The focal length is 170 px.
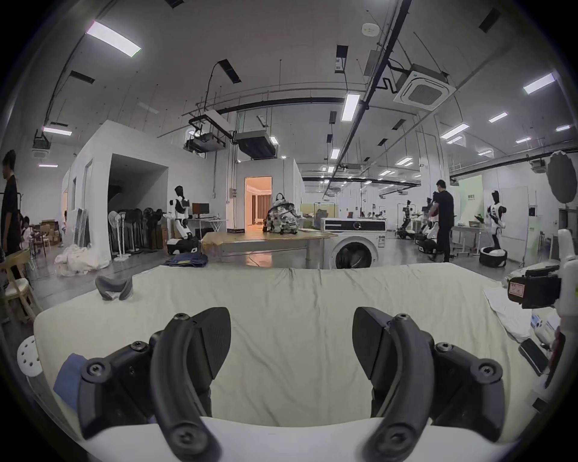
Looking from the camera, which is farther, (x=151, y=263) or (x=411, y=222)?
(x=411, y=222)

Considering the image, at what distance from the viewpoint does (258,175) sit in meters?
6.506

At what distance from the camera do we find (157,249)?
3.735m

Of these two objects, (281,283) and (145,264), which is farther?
(145,264)

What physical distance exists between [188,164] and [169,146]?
3.262ft

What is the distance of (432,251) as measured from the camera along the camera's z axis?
3.225m

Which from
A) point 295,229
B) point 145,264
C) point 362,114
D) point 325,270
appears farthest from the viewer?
point 362,114

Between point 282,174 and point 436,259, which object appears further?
point 282,174

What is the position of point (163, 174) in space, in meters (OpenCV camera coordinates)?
(-3.721, -1.689, 4.023)

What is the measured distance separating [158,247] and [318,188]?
6.831 m

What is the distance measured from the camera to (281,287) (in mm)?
737

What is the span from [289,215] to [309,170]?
7099 millimetres

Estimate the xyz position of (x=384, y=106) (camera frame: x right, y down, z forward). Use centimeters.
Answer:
(357.1, -471.3, 466.6)

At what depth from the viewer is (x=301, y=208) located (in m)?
7.935

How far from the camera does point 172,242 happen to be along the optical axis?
3.216 m

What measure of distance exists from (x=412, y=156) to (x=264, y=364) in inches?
336.15

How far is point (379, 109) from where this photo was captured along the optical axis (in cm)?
496.7

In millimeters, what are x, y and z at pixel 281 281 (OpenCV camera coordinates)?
(-39, 240, 791)

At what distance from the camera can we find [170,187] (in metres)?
4.168

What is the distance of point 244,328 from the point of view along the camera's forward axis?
431 millimetres

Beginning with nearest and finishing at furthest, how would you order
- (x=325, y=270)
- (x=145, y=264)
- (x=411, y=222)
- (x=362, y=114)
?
1. (x=325, y=270)
2. (x=145, y=264)
3. (x=362, y=114)
4. (x=411, y=222)

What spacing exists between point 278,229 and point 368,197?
6.866 metres

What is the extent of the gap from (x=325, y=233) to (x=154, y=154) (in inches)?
197.30
